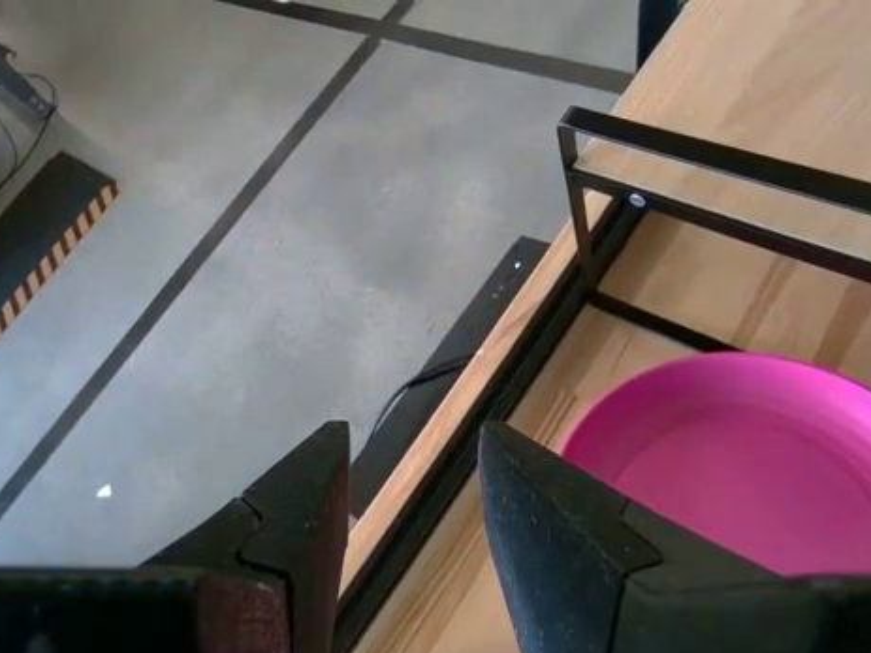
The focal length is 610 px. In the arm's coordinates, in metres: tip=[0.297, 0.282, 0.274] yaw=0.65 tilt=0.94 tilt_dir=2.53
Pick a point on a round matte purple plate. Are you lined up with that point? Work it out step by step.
Round matte purple plate: at (759, 448)
Going straight down, the gripper lands at: (584, 618)
Offset right in the image ≈ 0.108 m
Offset up in the image ≈ 0.083 m
Image right, in the arm's axes = (cos(yaw), sin(yaw)) = (cos(0.65), sin(0.65)) = (0.796, 0.605)
Image up, in the arm's axes = (-sin(yaw), cos(yaw)) = (-0.605, 0.796)
Move = offset right × image right + offset up × image up = 0.108 × (0.796, 0.605) + 0.083 × (-0.605, 0.796) = (0.036, 0.131) m
Goal = tip + move = (0.297, 0.282) + (0.036, 0.131) = (0.333, 0.413) m
Length of the move = √(0.036² + 0.131²) = 0.136 m
Lined up (within 0.02 m)? 0.136 ≥ 0.02, so no
